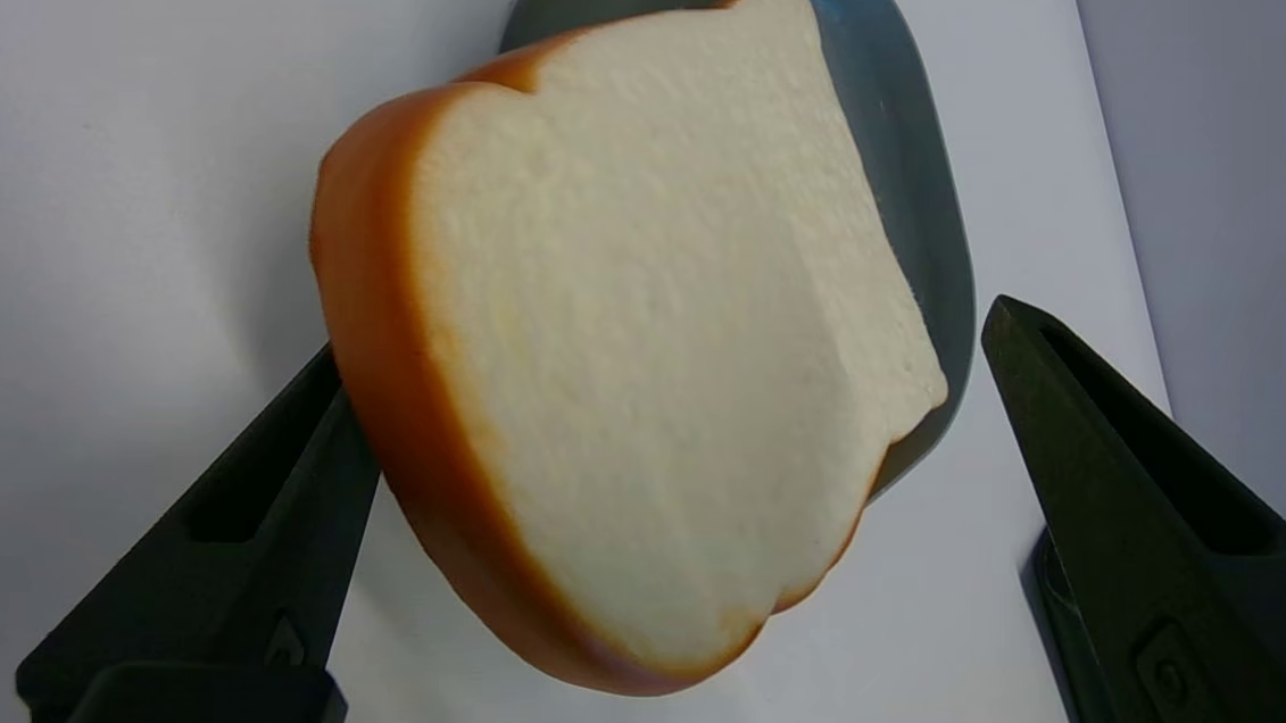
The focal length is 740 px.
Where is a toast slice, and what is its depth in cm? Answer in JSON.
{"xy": [628, 337], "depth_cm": 10.7}
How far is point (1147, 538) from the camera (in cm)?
8.2
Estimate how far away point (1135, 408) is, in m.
0.095
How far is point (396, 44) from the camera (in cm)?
15.2
